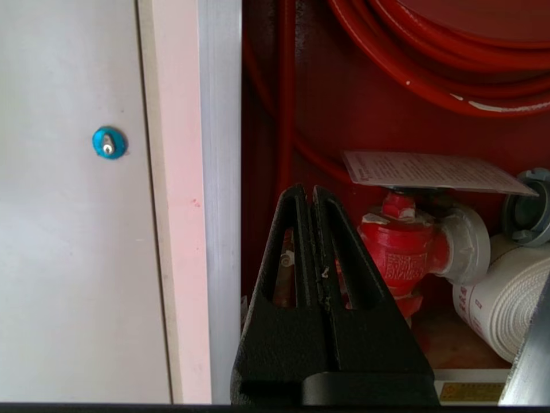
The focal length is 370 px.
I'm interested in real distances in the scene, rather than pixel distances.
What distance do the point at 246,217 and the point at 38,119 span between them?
1.143 ft

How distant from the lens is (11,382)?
74.8cm

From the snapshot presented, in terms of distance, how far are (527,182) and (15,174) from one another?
770 millimetres

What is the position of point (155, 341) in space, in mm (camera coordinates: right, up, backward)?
(-231, -262, -726)

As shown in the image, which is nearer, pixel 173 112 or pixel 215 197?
pixel 215 197

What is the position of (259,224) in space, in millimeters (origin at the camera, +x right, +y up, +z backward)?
(-22, -27, -555)

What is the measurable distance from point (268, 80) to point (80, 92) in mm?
288

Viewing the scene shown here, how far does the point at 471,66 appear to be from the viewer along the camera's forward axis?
16.26 inches

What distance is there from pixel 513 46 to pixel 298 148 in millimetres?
266

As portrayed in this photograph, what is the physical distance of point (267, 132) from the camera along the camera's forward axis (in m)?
0.50

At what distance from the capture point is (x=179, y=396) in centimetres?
75.5

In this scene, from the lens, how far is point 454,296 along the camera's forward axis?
58.1cm

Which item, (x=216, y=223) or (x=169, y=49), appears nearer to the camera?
(x=216, y=223)

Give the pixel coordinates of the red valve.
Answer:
(402, 253)

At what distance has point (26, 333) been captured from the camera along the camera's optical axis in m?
0.71

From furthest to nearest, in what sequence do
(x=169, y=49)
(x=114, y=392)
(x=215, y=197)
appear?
1. (x=114, y=392)
2. (x=169, y=49)
3. (x=215, y=197)

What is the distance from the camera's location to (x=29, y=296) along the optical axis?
0.68m

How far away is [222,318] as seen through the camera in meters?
0.44
